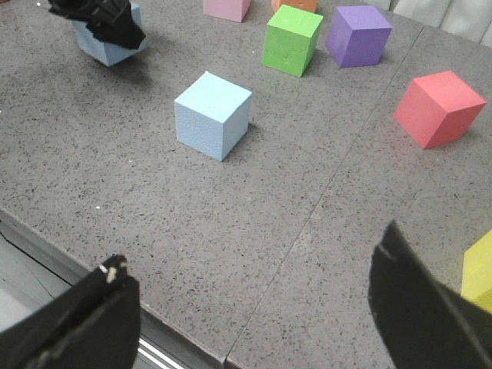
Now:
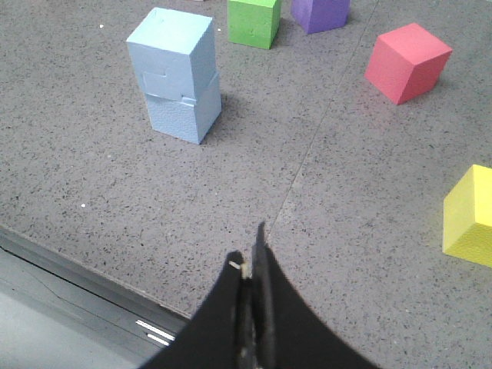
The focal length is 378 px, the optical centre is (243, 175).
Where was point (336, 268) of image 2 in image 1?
[348, 309]
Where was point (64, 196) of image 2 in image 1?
[80, 195]
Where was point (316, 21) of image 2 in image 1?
[350, 56]
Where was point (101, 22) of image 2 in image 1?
hidden
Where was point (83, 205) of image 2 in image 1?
[98, 207]
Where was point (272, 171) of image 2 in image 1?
[292, 198]
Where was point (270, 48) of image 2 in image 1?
[302, 76]
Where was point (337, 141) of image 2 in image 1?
[360, 178]
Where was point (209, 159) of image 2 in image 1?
[229, 178]
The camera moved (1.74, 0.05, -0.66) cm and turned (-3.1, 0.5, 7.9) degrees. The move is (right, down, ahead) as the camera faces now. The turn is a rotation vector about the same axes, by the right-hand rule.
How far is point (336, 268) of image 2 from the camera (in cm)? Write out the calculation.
Match in image 1: (348, 309)
Lens distortion: small
Corrected for the turn = (348, 309) rotated by (3.1, -0.5, -7.9) degrees = (358, 271)
Parallax in x = 358 − 336 = 22 px
Pixels from centre = 358 − 243 = 115 px
Depth = (focal length × move right − pixels from centre × move ahead) ÷ parallax = (378 × 1.74 − 115 × (-0.66)) ÷ 22 = (657.72 − (-75.9)) ÷ 22 = 733.62 ÷ 22 = 33.3 cm
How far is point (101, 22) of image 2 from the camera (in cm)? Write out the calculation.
Match in image 1: hidden, so can't triangulate
Depth by eye ≈ 55.4 cm
